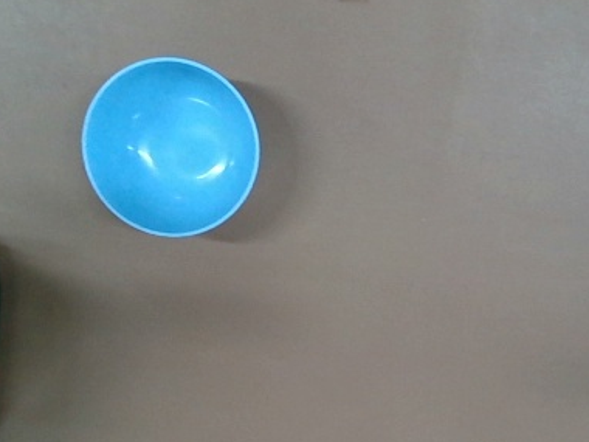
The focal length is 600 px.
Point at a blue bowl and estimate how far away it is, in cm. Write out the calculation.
Location: (169, 134)
Edges: (171, 58), (171, 236)
Size in pixels = 236 - 58 = 178 px
Physical size ≈ 13.4 cm
Depth = focal length · physical size / size in pixels = 600 · 13.4 / 178 = 45.2 cm
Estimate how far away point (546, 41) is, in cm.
48.7
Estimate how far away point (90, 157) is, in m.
0.452
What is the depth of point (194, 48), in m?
0.493
